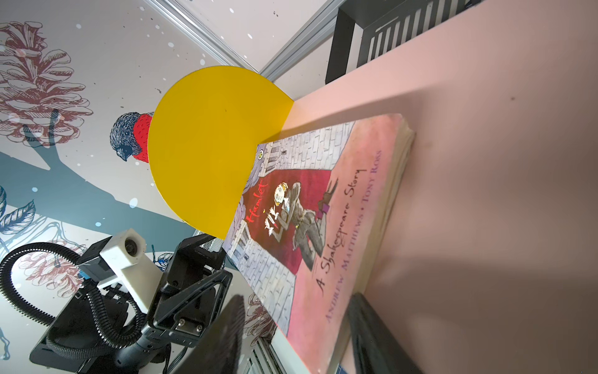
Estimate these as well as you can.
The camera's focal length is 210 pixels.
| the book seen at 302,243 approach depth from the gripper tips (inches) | 1.9 |
